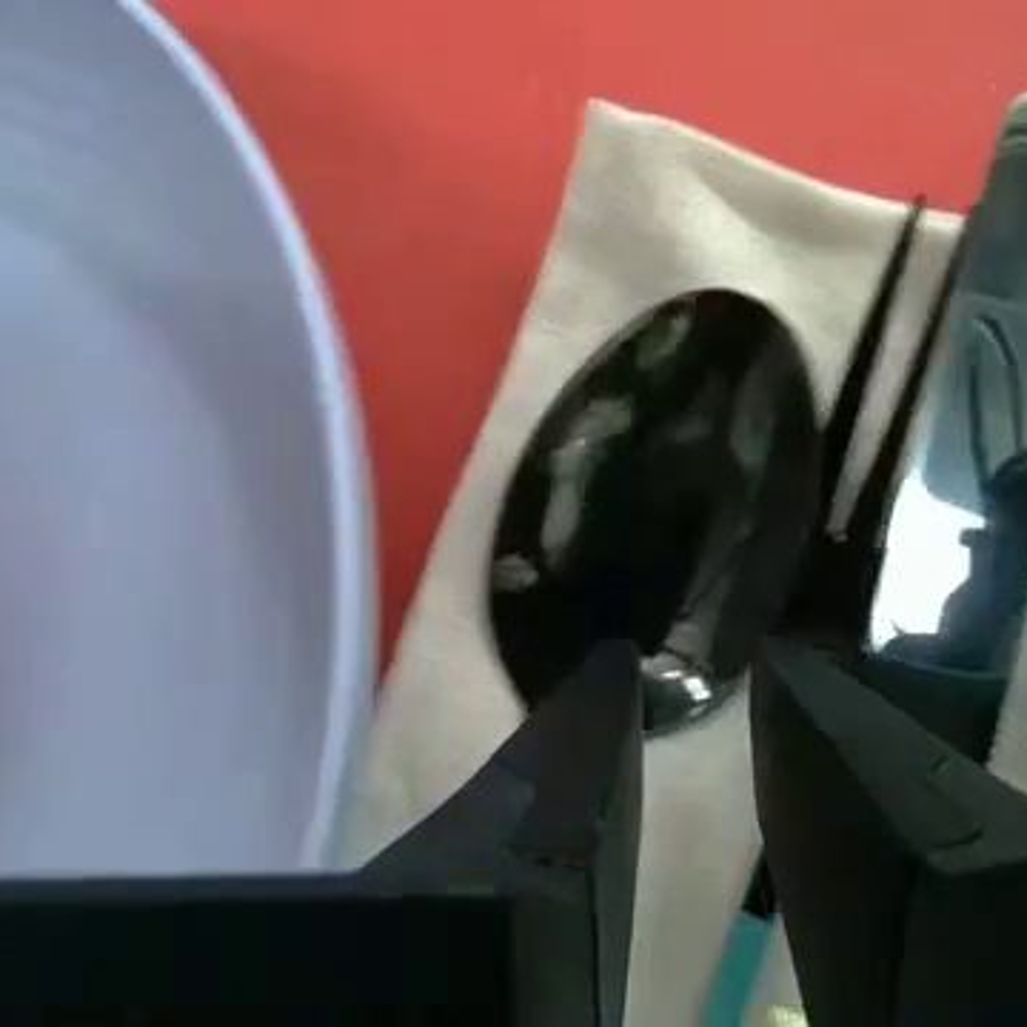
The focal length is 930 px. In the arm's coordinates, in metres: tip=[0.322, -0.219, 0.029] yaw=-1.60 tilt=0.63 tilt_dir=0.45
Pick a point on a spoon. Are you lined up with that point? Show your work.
Spoon: pixel (629, 557)
Spot straight below the gripper: (711, 677)
Offset right in the image ≈ -0.009 m
Offset up in the image ≈ 0.016 m
Image right, in the arm's axes = (cos(yaw), sin(yaw)) = (cos(-1.60), sin(-1.60)) = (-0.029, -1.000)
Image up, in the arm's axes = (-sin(yaw), cos(yaw)) = (1.000, -0.029)
Move = offset right × image right + offset up × image up = -0.009 × (-0.029, -1.000) + 0.016 × (1.000, -0.029) = (0.016, 0.009) m
Target = tip + move = (0.322, -0.219) + (0.016, 0.009) = (0.338, -0.210) m
Length of the move = √(0.016² + 0.009²) = 0.018 m
Lined up (within 0.02 m)? 0.018 < 0.02, so yes
